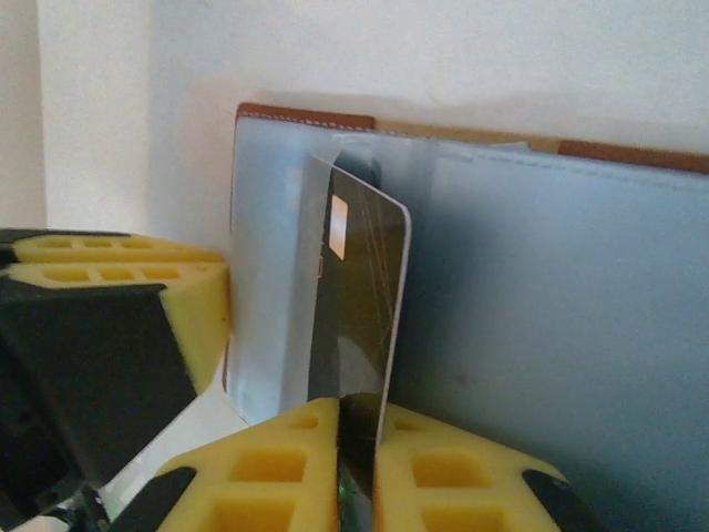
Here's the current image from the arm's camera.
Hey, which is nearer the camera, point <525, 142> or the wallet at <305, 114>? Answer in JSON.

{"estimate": "point <525, 142>"}

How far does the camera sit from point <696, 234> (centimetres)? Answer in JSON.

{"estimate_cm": 6.1}

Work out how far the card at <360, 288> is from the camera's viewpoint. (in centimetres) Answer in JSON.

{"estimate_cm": 8.4}

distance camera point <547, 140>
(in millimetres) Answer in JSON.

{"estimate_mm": 75}

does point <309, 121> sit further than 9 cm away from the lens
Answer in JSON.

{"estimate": true}

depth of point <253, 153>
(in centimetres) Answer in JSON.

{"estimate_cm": 12.8}

